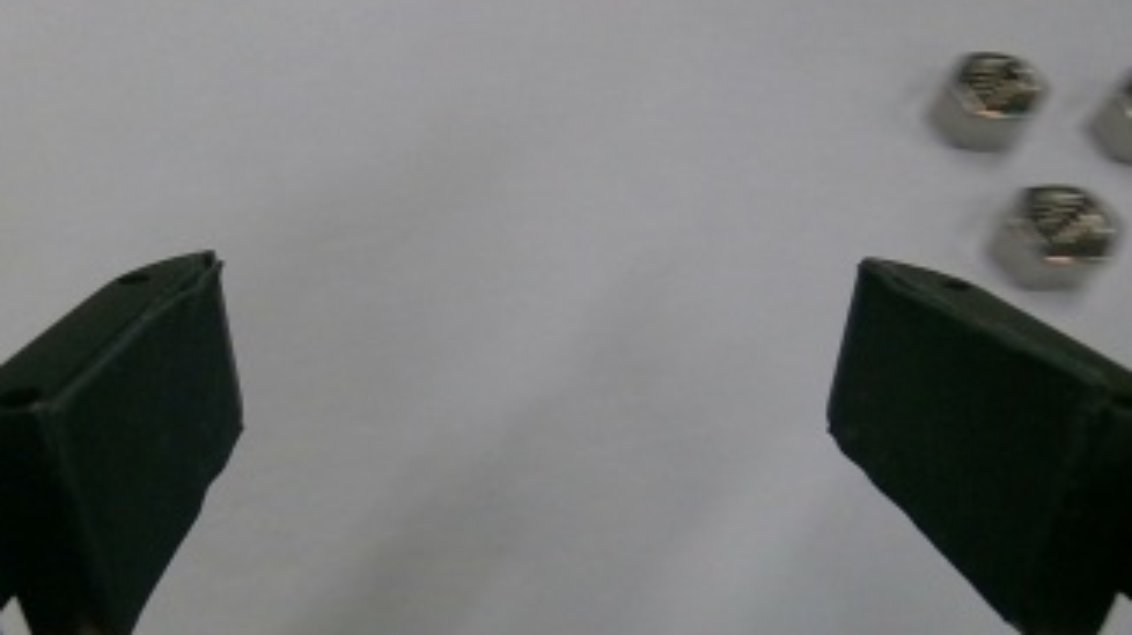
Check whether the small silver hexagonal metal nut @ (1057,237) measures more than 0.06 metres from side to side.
No.
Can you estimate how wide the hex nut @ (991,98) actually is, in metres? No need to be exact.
0.02
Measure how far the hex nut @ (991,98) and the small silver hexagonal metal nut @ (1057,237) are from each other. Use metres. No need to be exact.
0.04
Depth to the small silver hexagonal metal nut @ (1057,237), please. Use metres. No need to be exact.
0.17
